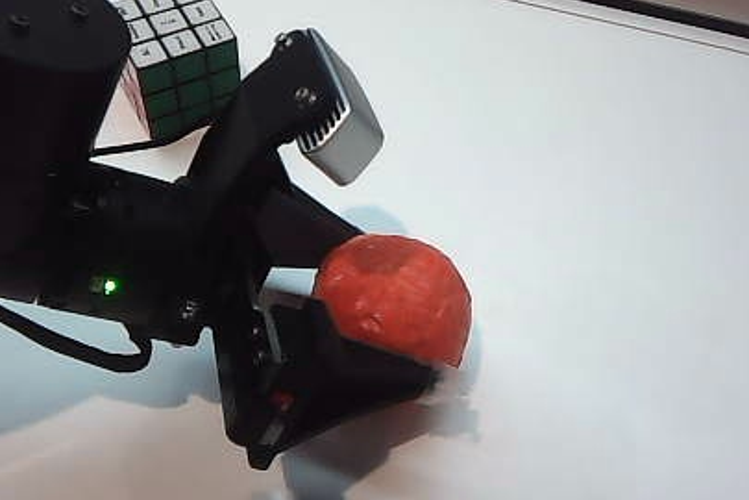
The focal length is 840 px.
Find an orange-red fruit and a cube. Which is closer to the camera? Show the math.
Orange-red fruit: at (394, 293), depth ≈ 33.3 cm
Cube: at (182, 75), depth ≈ 44.9 cm
Depths: 33.3 < 44.9
Answer: orange-red fruit
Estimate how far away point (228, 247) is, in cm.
31.6
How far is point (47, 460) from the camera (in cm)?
36.3
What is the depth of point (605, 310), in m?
0.41
